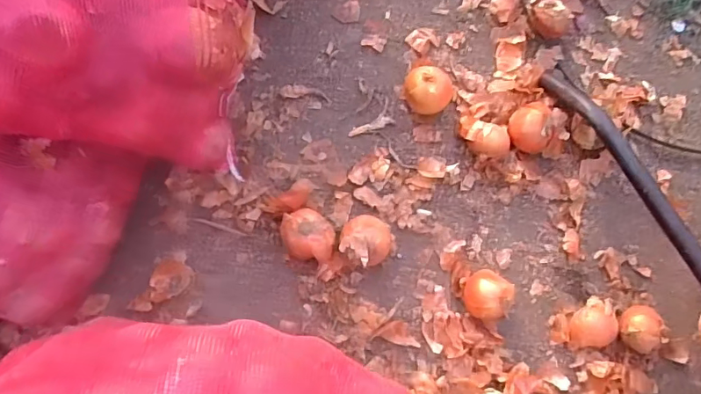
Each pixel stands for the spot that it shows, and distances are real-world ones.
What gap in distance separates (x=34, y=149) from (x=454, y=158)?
0.661 meters

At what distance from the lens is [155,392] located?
48.7 cm

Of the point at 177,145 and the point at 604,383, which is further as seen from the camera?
the point at 604,383

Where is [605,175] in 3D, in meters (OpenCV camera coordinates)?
(0.477, -0.040, 0.959)

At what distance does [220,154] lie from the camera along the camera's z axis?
2.468 feet

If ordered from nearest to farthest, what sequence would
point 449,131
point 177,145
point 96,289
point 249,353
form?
point 249,353 < point 177,145 < point 96,289 < point 449,131

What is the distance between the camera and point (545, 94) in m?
0.952

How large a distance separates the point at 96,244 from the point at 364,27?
58.7cm

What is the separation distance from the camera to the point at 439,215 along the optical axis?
2.983ft

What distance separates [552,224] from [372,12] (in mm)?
515

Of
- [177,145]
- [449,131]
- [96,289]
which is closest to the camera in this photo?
[177,145]

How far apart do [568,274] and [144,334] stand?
0.728 metres

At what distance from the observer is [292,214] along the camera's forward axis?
33.16 inches

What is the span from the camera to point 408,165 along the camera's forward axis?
911 millimetres

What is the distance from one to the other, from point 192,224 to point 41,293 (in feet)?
0.798

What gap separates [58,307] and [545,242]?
0.806 metres

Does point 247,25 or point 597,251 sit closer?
point 247,25

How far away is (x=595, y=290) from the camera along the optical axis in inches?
36.77

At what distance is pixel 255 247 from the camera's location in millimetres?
867

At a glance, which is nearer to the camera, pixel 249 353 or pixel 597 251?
pixel 249 353

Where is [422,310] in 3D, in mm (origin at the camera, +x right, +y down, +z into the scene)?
(126, 198, 890)

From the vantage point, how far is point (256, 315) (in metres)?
0.861

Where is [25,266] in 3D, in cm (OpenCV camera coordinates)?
(-43.8, 9.4, 69.0)
